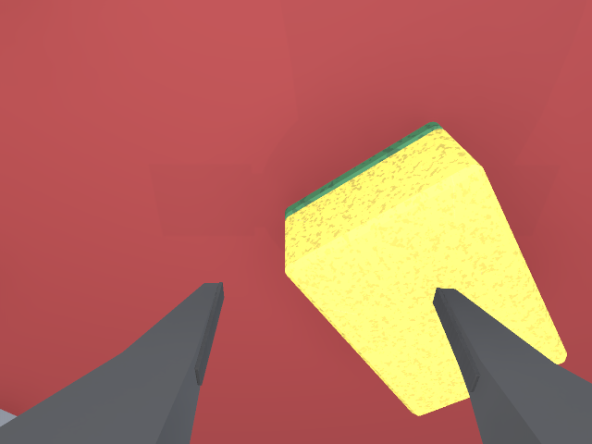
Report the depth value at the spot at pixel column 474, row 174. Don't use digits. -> four inches
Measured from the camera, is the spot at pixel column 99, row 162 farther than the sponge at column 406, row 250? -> yes
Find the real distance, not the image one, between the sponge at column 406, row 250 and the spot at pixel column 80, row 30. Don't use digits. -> five inches
